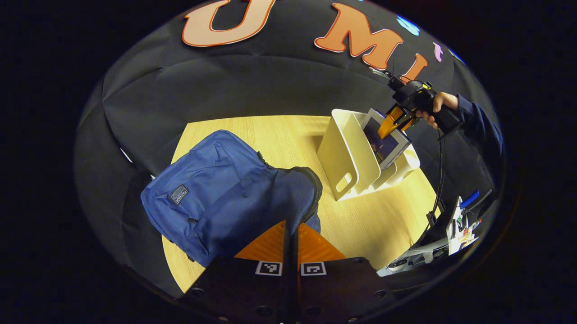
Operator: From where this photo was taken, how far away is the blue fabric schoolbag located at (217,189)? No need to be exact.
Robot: 0.27 metres
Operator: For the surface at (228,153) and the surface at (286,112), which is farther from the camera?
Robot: the surface at (286,112)
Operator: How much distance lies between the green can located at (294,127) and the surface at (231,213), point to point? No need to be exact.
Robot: no green can in this image
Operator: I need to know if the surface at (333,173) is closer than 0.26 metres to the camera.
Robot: nope
